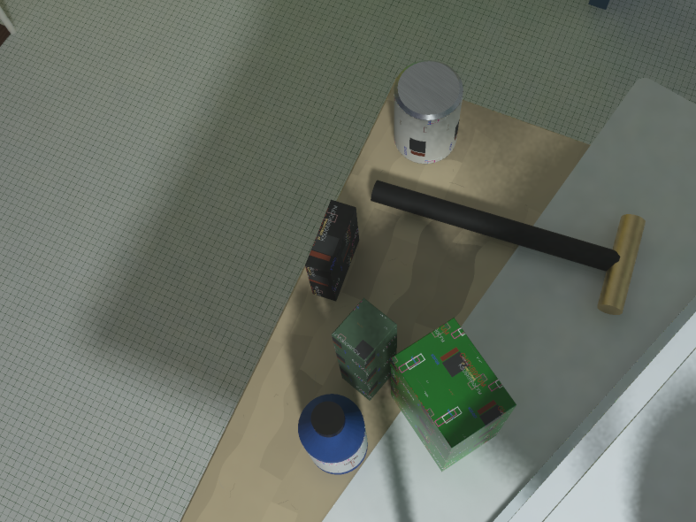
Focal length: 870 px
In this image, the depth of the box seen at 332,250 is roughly eighty-nine centimetres.
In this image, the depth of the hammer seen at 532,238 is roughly ninety-five centimetres.
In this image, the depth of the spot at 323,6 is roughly two hundred twenty-three centimetres.
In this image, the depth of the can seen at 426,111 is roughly ninety-two centimetres.
